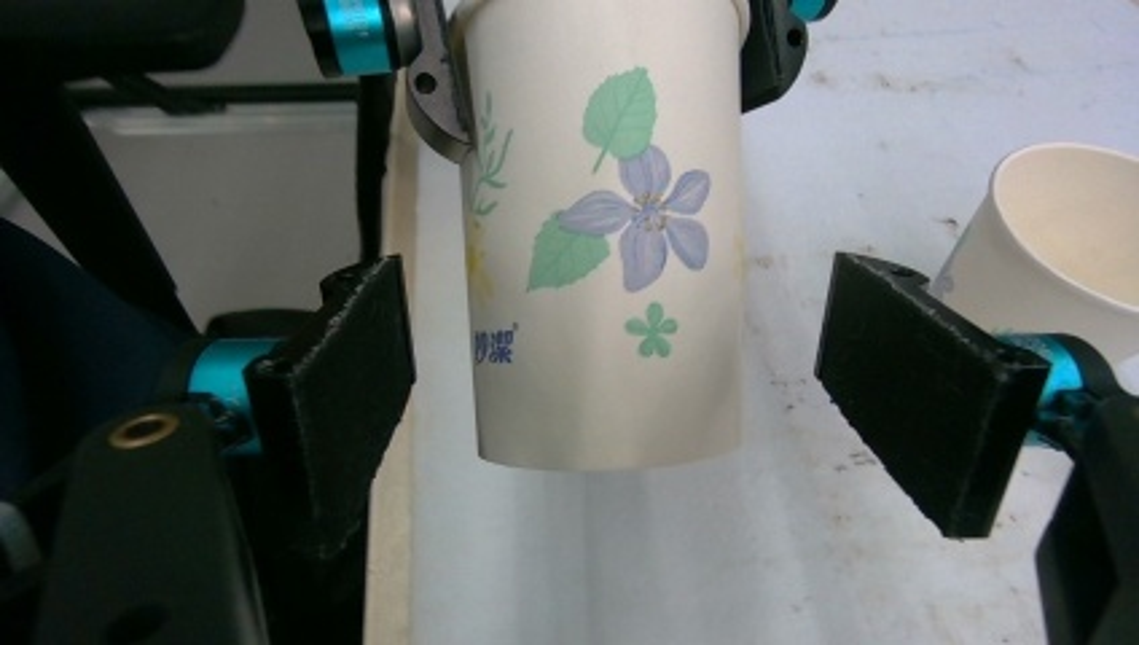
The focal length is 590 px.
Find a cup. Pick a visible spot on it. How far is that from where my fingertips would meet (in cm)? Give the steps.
Where the fingertips would meet: at (615, 355), depth ≈ 11.2 cm
Cup: at (605, 243), depth ≈ 9.2 cm
Forward = object depth - fingertip depth = 9.2 - 11.2 = -2.0 cm
Right of the fingertips ≈ -0.3 cm
Down from the fingertips ≈ -1.9 cm
Distance = sqrt(forward^2 + right^2 + down^2) = sqrt((-2.0)^2 + (-0.3)^2 + (-1.9)^2) = 2.8 cm
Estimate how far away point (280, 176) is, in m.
1.20
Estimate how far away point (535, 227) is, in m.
0.09
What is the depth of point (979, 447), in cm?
6.1
